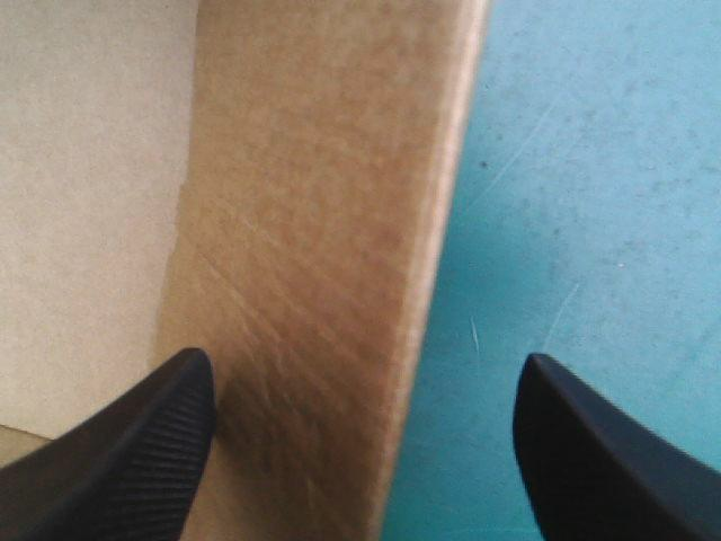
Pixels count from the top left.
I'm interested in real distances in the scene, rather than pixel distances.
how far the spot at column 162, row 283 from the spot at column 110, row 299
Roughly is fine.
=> 2 centimetres.
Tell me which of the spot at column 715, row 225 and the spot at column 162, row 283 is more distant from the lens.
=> The spot at column 162, row 283.
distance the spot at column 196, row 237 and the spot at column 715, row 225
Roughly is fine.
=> 16 centimetres.
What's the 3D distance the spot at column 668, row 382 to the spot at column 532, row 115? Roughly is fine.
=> 10 centimetres.
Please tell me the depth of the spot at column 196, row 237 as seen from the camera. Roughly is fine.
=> 17 centimetres.
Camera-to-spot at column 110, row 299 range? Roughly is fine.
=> 20 centimetres.
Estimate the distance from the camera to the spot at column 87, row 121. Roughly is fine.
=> 19 centimetres.
